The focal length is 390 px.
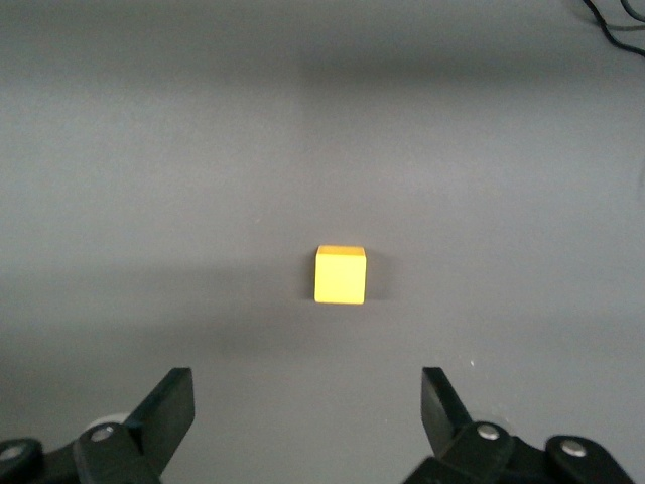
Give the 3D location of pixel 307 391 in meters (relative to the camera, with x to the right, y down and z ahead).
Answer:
(-0.021, 0.179, 0.471)

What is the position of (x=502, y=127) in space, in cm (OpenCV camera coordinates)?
(18.8, -12.3, 41.2)

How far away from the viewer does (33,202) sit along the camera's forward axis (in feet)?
1.453

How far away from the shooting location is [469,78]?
405 mm

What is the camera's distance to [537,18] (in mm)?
393

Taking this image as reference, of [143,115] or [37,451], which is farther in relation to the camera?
[143,115]

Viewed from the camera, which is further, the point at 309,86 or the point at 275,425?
the point at 275,425

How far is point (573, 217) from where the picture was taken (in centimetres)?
42.6

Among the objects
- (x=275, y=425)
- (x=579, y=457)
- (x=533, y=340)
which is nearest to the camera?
(x=579, y=457)

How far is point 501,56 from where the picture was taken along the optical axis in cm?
40.0

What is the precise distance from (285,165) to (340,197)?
68mm

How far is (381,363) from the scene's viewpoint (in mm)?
462

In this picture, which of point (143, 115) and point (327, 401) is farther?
point (327, 401)

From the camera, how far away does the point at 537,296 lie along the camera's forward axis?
442 millimetres

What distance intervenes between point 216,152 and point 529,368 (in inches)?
17.26

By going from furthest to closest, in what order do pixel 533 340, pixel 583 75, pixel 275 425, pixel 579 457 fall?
pixel 275 425 → pixel 533 340 → pixel 583 75 → pixel 579 457

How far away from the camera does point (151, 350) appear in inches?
18.45

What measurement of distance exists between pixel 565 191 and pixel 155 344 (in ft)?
1.644

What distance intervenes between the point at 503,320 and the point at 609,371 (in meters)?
0.143

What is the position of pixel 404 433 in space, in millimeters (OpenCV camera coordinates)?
(98, 233, 477)

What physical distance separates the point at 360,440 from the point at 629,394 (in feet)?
1.064

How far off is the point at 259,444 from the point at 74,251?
32.3 cm

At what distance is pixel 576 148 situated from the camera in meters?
0.413
